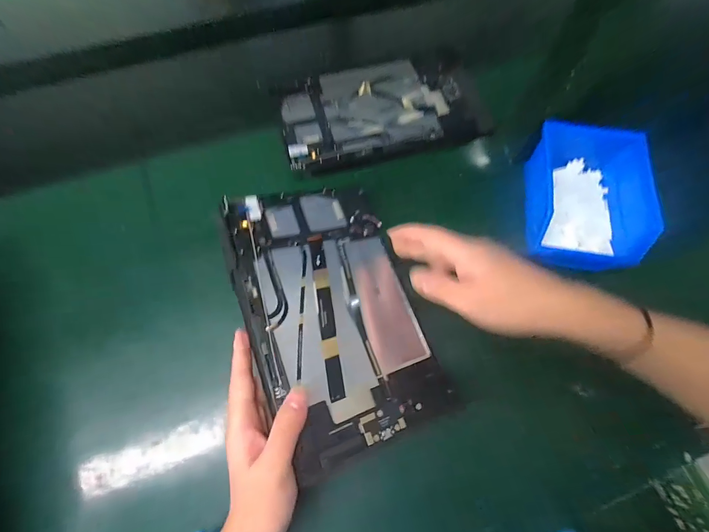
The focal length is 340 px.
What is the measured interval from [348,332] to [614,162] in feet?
1.183

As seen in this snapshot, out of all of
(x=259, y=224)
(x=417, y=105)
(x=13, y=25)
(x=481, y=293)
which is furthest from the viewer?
(x=13, y=25)

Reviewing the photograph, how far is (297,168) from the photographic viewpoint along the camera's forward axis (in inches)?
15.91

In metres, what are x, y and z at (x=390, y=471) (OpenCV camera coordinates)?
(0.035, 0.198, 0.329)

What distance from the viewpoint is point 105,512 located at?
0.908ft

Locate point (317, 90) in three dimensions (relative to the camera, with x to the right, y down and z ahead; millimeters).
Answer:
(-49, -230, 448)

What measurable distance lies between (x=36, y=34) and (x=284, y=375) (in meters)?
1.735

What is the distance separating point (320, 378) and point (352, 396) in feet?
0.100

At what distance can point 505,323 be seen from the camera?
246 mm

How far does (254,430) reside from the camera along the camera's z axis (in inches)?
9.67

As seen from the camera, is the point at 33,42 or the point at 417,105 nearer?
the point at 417,105

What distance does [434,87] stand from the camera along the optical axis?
0.457 m

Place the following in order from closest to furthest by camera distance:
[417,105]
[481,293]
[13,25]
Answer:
[481,293], [417,105], [13,25]

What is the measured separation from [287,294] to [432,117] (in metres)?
0.303

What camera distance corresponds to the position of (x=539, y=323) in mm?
237

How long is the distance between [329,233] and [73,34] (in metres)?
1.656

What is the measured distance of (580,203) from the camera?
400mm

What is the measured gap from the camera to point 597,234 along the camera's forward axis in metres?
0.384

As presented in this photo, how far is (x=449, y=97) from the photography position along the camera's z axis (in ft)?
1.487

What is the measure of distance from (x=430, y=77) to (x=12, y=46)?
1.605 metres

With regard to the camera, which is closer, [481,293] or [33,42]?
[481,293]

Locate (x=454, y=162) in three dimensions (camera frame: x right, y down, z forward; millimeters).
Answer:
(123, -127, 419)

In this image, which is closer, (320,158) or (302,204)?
(302,204)
